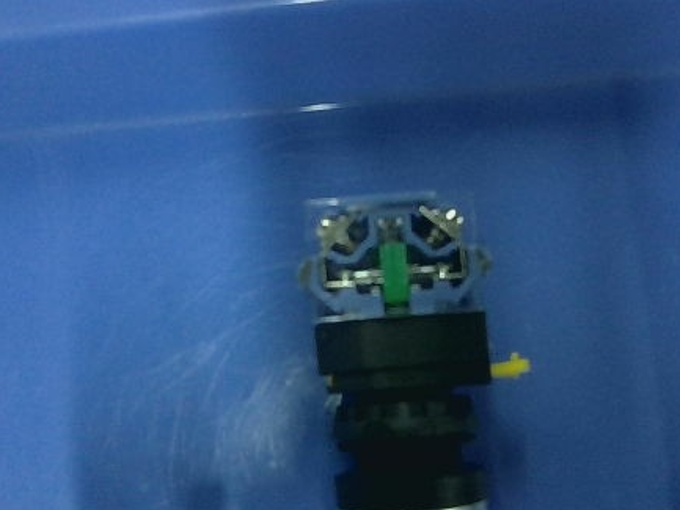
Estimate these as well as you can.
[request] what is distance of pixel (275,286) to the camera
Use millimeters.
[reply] 166 mm from the camera.
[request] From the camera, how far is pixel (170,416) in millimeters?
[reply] The camera is 163 mm from pixel (170,416).
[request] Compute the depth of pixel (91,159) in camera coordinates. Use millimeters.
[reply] Estimated at 170 mm.
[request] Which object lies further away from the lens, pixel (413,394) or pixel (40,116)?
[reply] pixel (40,116)
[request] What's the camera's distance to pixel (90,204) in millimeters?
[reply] Depth: 170 mm.
